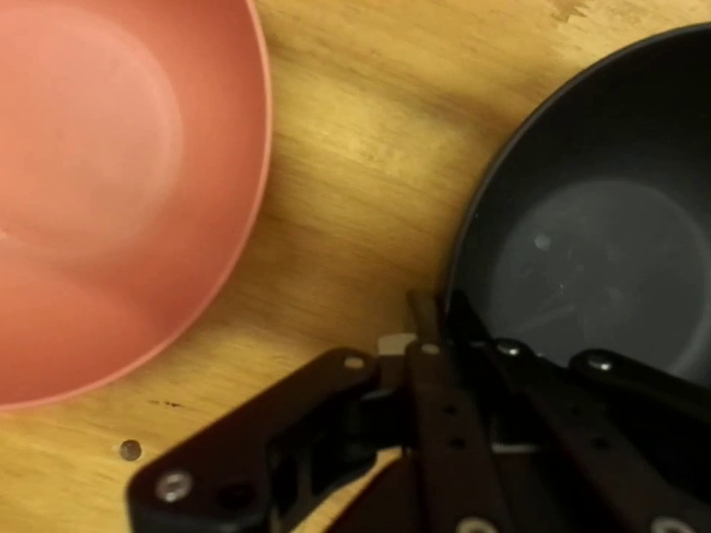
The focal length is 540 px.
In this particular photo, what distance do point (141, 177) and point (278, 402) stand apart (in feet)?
0.446

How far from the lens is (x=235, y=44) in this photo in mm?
160

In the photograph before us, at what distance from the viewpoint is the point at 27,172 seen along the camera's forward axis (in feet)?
0.667

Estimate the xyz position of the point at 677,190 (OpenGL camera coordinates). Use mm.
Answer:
(122, 29, -210)

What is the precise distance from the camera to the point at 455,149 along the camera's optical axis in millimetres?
216

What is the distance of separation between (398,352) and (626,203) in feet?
0.429

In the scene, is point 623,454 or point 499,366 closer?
point 623,454

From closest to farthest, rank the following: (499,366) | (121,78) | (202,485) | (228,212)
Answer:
(202,485) < (499,366) < (228,212) < (121,78)

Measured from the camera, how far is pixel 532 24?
21.1cm

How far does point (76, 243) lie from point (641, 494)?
0.202m

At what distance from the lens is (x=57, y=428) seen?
221 mm

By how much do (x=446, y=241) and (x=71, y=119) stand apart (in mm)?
152

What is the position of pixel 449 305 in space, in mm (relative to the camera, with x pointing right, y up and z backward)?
(27, -11, -156)

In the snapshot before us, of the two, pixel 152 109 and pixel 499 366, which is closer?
pixel 499 366

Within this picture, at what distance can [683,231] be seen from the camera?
0.216 meters

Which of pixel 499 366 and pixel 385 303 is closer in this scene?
pixel 499 366

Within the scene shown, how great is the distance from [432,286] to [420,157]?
0.053 metres

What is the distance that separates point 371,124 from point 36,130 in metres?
0.127

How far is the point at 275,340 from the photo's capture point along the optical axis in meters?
0.222

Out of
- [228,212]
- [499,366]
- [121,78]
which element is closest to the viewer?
[499,366]

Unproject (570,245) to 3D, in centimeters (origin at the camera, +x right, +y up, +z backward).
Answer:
(8.4, 0.8, -21.5)

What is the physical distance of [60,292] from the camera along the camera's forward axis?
0.199 metres

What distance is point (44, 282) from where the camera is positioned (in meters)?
0.202
